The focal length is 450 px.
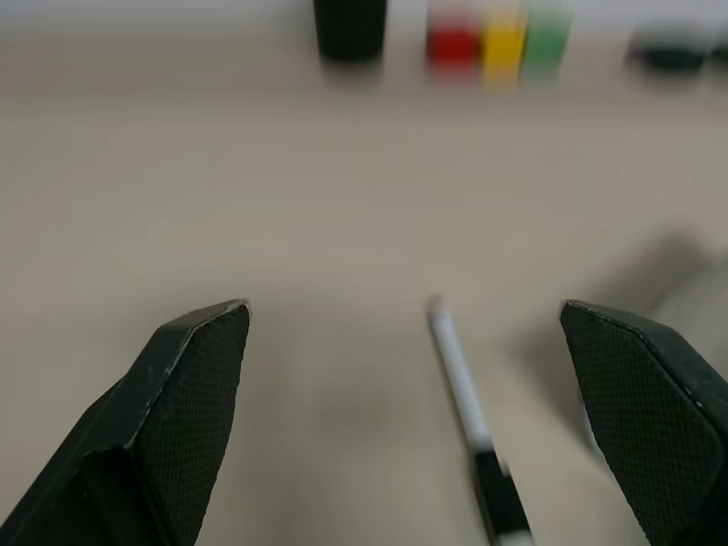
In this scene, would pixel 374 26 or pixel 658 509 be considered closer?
pixel 658 509

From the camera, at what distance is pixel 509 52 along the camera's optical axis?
0.451 m

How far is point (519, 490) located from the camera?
16.8 cm

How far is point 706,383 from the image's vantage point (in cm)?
6.4

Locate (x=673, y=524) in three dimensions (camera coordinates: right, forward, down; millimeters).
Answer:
(46, 65, 37)

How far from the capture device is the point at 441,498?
0.543 feet

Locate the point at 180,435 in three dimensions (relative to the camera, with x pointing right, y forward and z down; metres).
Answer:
(-0.027, 0.066, 0.024)

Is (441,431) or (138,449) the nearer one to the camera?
(138,449)

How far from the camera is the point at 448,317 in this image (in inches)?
8.93

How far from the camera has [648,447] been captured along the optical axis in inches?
2.78

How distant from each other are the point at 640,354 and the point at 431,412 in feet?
0.422

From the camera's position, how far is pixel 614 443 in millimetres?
80

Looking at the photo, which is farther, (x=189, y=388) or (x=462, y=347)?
(x=462, y=347)

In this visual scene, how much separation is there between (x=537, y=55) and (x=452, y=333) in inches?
14.12

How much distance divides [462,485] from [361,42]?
1.288 ft

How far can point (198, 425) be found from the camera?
72 mm

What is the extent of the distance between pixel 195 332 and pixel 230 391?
0.77 inches
